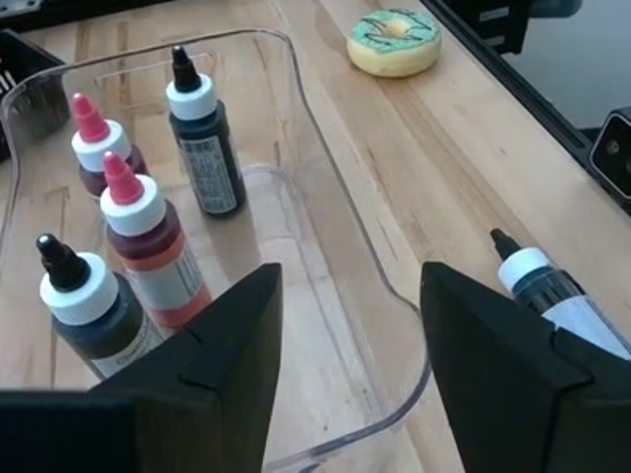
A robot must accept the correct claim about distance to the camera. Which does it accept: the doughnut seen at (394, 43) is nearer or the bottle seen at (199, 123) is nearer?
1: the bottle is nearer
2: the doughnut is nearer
1
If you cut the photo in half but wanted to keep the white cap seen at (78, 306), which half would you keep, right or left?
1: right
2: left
2
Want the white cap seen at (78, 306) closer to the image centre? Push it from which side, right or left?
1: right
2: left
2
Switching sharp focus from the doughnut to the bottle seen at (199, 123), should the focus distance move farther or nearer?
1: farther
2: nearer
2
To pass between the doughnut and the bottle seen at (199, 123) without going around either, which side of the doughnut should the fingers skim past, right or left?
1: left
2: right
1
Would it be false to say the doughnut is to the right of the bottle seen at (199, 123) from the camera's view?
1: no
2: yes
1
